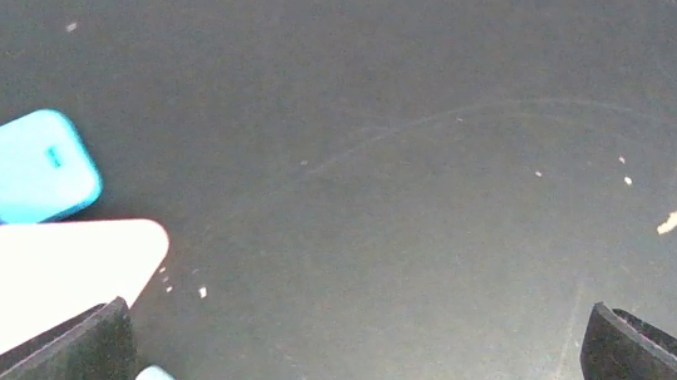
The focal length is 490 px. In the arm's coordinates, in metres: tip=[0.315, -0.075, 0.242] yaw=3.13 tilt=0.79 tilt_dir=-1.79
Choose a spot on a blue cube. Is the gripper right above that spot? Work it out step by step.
Blue cube: at (34, 164)
Where the gripper would land: (288, 329)
Gap right in the picture ≈ -0.158 m
Gap up in the picture ≈ 0.092 m
Picture right, in the arm's axes = (cos(yaw), sin(yaw)) = (cos(3.13), sin(3.13)) = (-1.000, 0.012)
Picture up, in the arm's axes = (-sin(yaw), cos(yaw)) = (-0.012, -1.000)
Move = gap right × picture right + gap up × picture up = -0.158 × (-1.000, 0.012) + 0.092 × (-0.012, -1.000) = (0.157, -0.094) m
New position = tip + move = (0.315, -0.075) + (0.157, -0.094) = (0.472, -0.169) m
Distance to move = √(0.157² + (-0.094)²) = 0.183 m
Lined up (within 0.02 m)? 0.183 ≥ 0.02, so no
